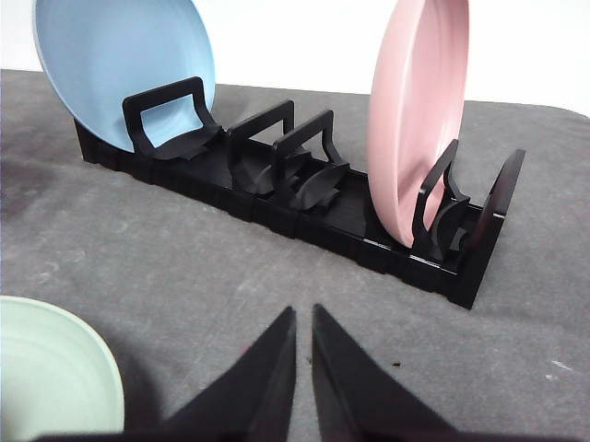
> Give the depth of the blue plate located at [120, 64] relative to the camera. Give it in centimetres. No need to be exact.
42
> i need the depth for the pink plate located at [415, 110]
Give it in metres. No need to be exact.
0.34
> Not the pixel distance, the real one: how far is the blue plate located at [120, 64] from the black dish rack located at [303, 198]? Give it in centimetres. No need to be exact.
24
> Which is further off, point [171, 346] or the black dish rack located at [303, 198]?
black dish rack located at [303, 198]
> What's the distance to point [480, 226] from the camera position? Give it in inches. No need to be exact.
11
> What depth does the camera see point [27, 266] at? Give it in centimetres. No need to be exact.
30
